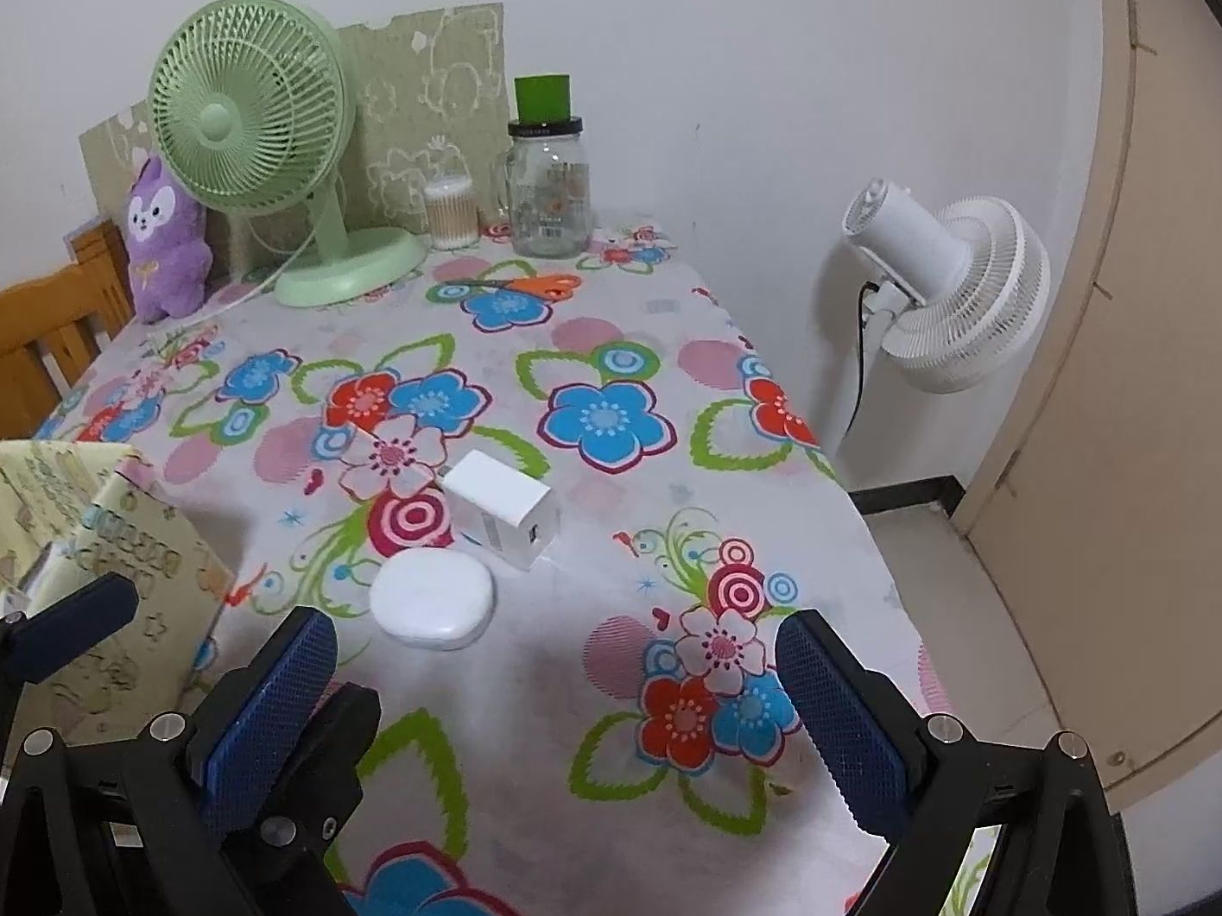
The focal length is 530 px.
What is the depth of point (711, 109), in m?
0.524
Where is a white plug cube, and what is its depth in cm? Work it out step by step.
Position in the image: (498, 508)
Edge pixels: (444, 474), (552, 538)
Apparent size = sqrt((552 - 444)^2 + (538 - 474)^2) = 126 px
Actual size ≈ 5.7 cm
Distance = focal length * actual size / apparent size = 530 * 5.7 / 126 = 24.0 cm
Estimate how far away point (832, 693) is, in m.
0.081
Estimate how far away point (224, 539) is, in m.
0.263
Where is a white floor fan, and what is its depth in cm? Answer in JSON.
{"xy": [959, 300], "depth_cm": 46.9}
